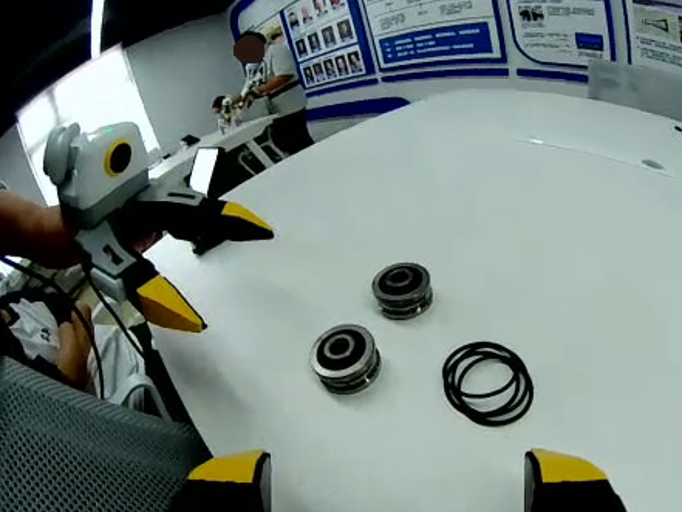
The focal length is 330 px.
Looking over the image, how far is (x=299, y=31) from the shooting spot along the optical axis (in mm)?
2887

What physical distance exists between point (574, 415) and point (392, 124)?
747mm

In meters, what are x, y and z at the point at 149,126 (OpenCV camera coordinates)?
(-2.460, -1.689, 3.391)

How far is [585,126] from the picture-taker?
0.498 metres

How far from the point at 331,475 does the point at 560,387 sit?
135mm

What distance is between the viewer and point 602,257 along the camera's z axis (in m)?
0.206

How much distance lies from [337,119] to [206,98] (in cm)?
184.6

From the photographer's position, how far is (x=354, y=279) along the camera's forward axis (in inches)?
10.93

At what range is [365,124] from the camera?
0.821 m

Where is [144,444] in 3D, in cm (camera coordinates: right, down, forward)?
(-13.7, 11.5, 16.2)

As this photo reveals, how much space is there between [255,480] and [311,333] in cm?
16.2

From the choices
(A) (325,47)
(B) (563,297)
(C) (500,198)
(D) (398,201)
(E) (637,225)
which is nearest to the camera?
(B) (563,297)

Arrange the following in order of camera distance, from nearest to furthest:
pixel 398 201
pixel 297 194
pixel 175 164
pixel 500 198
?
pixel 500 198, pixel 398 201, pixel 297 194, pixel 175 164

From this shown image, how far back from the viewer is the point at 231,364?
0.780 ft

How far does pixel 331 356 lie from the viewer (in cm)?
18.6

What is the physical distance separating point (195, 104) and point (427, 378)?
4431 millimetres

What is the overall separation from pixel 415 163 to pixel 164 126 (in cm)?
414.9

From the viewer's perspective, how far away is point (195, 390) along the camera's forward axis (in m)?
0.226

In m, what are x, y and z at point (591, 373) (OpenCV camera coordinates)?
(0.141, 0.064, 0.137)

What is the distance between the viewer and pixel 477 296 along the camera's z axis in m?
0.217

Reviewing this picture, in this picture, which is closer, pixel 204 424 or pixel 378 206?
pixel 204 424

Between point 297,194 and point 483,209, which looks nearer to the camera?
point 483,209
